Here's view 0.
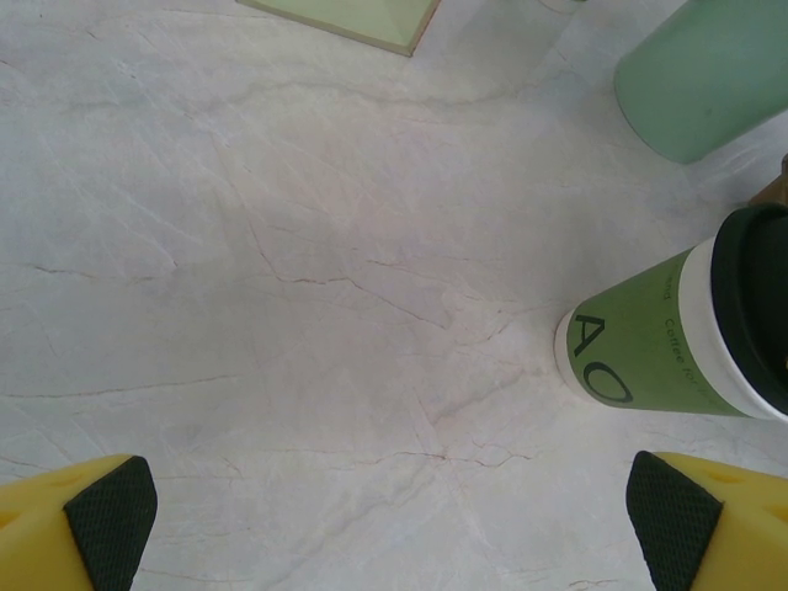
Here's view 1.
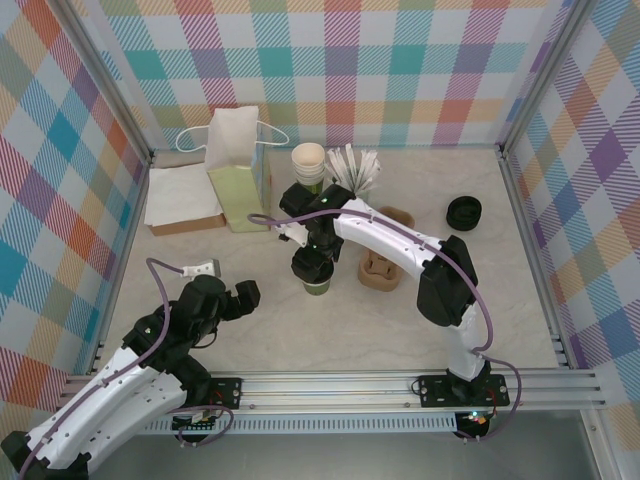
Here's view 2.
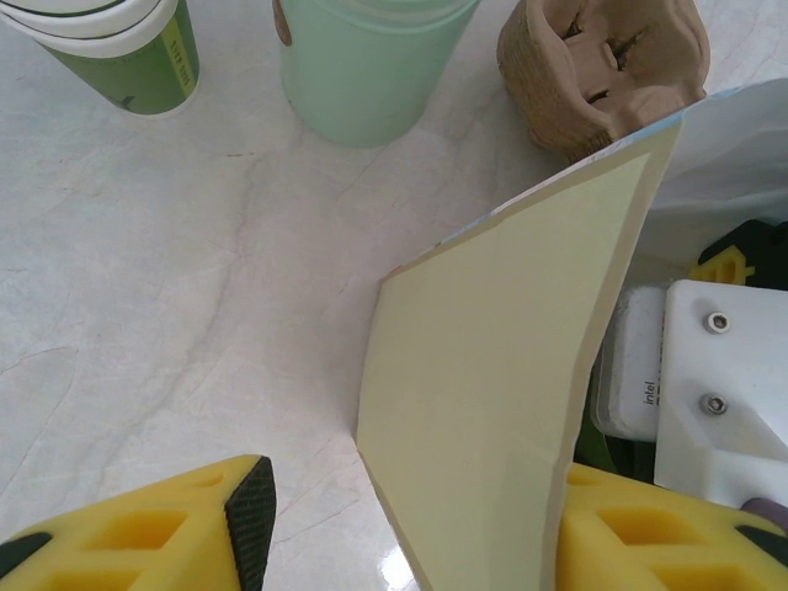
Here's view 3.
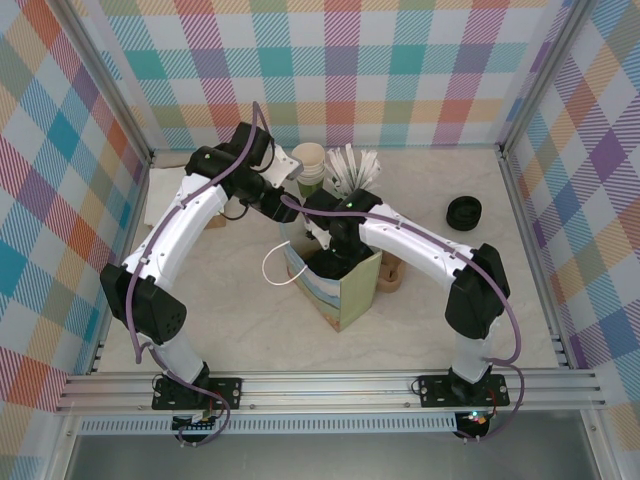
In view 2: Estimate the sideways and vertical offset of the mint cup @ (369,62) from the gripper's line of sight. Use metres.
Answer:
0.008 metres left, then 0.072 metres up.
